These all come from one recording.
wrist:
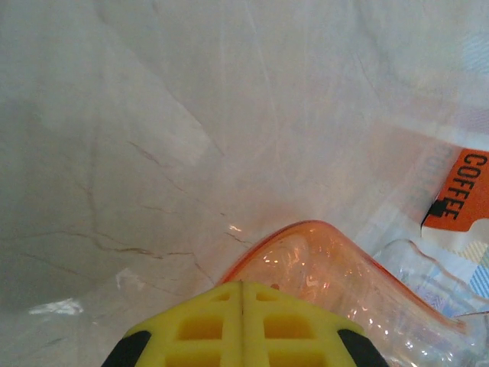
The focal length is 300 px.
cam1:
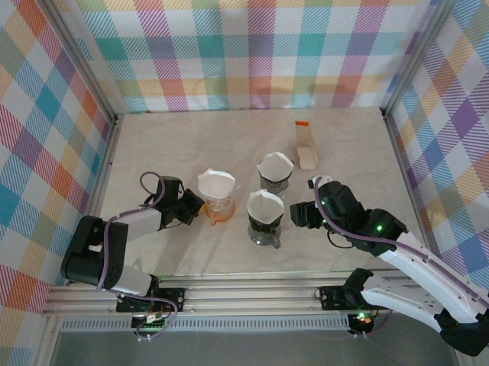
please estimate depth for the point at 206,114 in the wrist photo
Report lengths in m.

roughly 0.087 meters

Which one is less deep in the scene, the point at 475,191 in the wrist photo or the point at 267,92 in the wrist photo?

the point at 267,92 in the wrist photo

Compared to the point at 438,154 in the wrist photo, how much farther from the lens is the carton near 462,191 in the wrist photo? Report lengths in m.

roughly 0.058 meters

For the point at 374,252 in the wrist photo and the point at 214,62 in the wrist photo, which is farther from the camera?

the point at 374,252 in the wrist photo

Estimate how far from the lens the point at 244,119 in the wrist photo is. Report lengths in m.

roughly 0.098 meters

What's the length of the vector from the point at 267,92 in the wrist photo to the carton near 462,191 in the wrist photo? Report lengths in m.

roughly 0.392 meters

